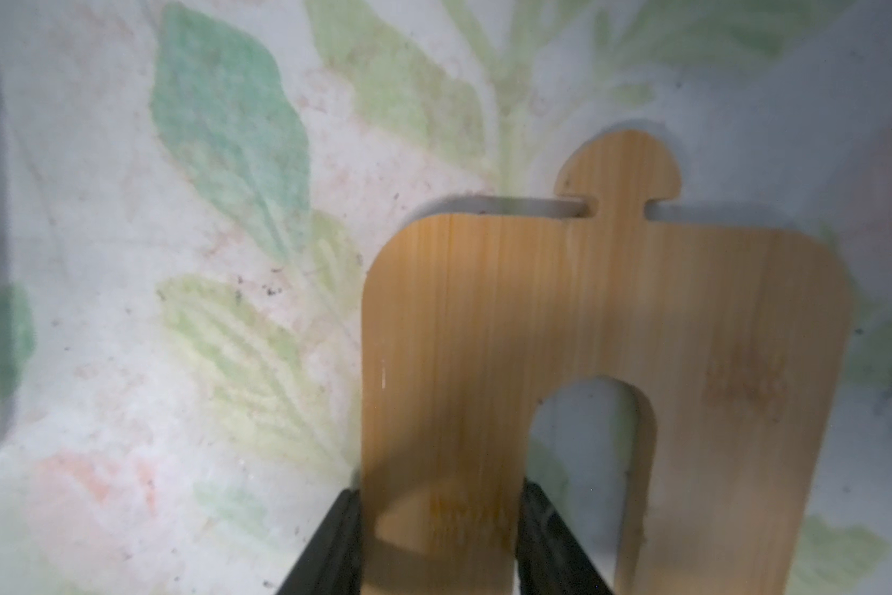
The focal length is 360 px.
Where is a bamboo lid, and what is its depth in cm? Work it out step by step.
Location: (607, 295)
Edge pixels: (362, 366), (841, 366)
Apparent size = 841 - 362 = 479 px
Physical size ~ 11.1 cm
Depth = focal length * physical size / apparent size = 360 * 11.1 / 479 = 8.3 cm
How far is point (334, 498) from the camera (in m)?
0.096
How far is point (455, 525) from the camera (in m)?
0.088
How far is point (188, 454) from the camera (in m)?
0.095
